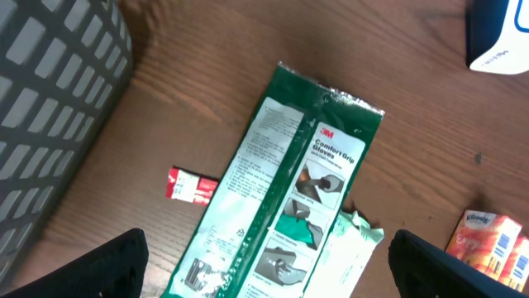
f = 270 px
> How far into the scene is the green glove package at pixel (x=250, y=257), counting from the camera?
28 cm.
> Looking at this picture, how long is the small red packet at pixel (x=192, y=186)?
5 cm.
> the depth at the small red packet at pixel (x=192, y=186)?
30 cm.
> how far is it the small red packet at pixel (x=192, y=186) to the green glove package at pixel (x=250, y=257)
10 cm.
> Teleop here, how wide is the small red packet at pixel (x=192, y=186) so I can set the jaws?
3 cm.
